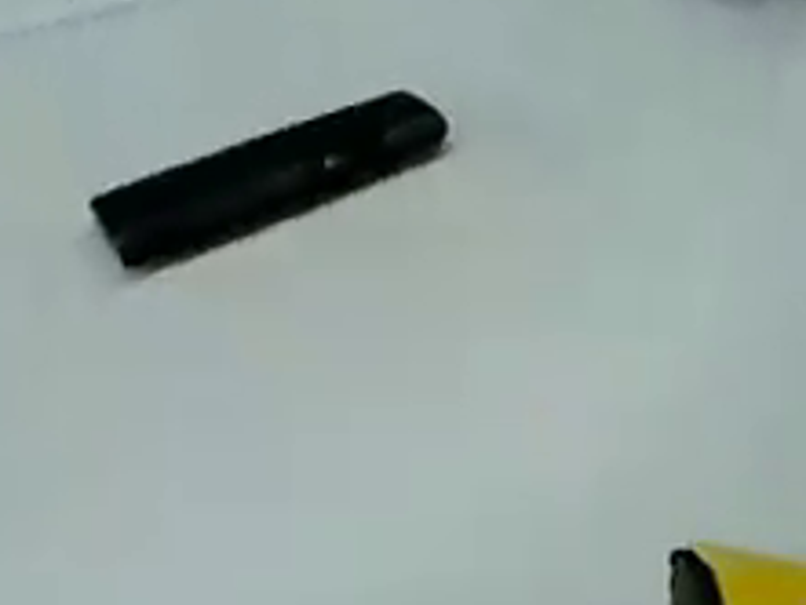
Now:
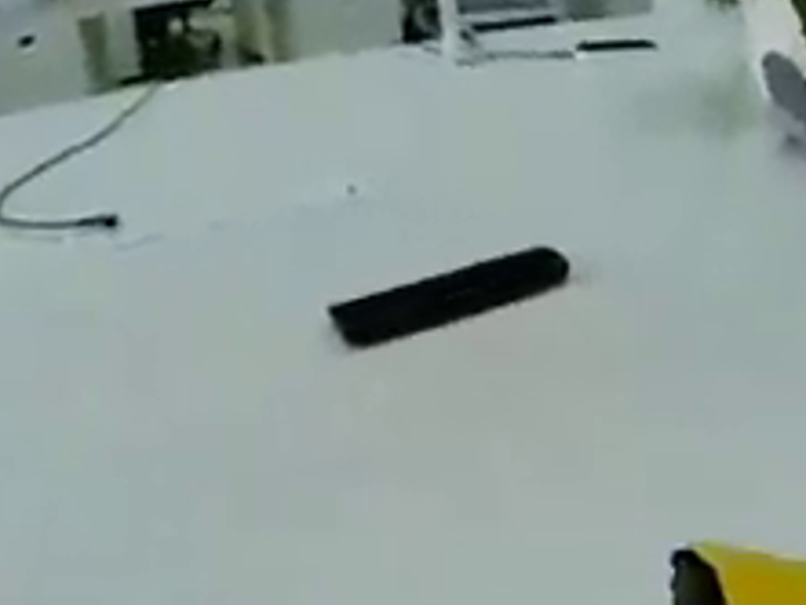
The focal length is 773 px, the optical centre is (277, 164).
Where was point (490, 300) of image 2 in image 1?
[340, 185]
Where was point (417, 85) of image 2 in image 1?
out of view
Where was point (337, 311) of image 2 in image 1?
[108, 205]
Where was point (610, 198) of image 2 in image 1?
[478, 16]
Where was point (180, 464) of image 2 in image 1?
out of view
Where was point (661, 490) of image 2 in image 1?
[633, 537]
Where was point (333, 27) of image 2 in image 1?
out of view
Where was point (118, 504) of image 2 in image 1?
out of view
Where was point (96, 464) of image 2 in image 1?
out of view
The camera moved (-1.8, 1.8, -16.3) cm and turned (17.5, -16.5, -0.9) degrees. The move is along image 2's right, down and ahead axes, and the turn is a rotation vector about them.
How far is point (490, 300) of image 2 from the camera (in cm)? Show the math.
Match in image 1: (340, 185)
Lens distortion: too large to triangulate
Depth by eye ≈ 43.6 cm
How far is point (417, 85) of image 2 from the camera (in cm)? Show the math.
Match in image 1: out of view, so can't triangulate
Depth by eye ≈ 94.3 cm
